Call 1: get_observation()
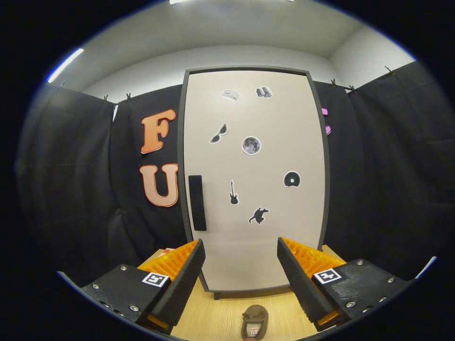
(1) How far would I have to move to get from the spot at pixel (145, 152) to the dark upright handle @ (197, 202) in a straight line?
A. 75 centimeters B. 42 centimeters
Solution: A
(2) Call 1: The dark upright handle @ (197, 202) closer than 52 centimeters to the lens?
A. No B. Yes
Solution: B
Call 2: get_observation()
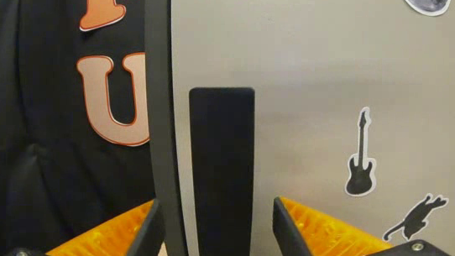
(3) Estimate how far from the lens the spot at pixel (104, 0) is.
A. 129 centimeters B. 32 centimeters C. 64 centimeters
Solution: C
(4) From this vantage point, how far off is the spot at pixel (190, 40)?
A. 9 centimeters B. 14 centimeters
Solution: B
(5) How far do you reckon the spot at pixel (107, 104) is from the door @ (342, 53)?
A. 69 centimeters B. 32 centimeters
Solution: A
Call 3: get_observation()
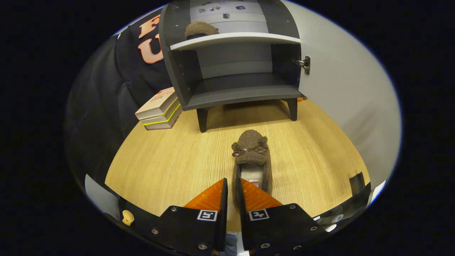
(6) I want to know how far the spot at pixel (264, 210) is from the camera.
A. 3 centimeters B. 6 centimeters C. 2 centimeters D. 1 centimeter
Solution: B
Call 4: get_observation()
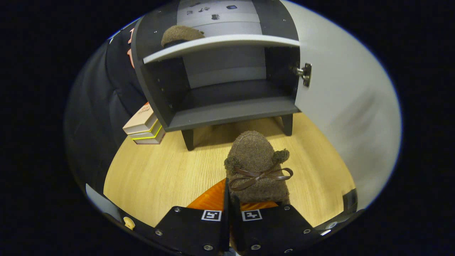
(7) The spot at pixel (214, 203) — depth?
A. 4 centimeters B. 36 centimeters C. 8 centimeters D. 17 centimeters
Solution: C
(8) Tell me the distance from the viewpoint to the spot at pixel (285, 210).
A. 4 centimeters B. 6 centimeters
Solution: B
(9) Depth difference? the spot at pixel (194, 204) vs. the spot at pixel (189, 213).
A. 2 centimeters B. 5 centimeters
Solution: A
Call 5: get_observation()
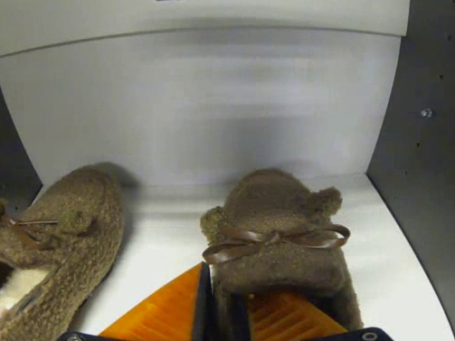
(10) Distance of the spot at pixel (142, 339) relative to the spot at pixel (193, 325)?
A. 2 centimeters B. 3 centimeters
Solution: A
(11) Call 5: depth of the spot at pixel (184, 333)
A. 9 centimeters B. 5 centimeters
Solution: A
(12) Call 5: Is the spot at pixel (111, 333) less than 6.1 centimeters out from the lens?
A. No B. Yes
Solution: A
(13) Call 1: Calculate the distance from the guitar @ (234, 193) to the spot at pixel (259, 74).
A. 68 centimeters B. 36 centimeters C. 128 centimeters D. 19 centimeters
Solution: B
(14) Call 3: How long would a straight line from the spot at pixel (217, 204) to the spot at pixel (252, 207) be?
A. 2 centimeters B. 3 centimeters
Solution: B
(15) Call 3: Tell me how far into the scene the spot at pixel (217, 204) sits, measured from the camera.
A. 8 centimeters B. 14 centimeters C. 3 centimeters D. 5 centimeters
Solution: A
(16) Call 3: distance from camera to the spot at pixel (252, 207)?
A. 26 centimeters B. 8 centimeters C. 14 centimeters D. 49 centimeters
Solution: B
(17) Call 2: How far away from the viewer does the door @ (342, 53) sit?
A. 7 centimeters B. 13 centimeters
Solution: B
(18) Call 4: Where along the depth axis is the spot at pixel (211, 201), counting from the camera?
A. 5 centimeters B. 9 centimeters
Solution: B
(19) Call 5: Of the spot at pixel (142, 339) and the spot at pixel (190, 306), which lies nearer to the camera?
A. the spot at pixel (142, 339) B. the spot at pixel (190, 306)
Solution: A
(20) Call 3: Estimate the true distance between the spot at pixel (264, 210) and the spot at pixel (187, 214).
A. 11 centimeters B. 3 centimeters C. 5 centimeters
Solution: C
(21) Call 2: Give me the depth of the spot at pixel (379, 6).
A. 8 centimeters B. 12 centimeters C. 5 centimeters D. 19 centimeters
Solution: B
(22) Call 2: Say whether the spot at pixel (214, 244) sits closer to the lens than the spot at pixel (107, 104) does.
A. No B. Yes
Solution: B
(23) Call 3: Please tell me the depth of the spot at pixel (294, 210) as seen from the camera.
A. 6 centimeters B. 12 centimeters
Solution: A
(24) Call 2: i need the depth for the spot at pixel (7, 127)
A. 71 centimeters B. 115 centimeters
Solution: A
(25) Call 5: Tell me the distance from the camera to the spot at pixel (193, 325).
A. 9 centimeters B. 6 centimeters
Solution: A
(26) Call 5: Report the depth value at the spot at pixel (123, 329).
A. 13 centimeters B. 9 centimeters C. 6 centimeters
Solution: B
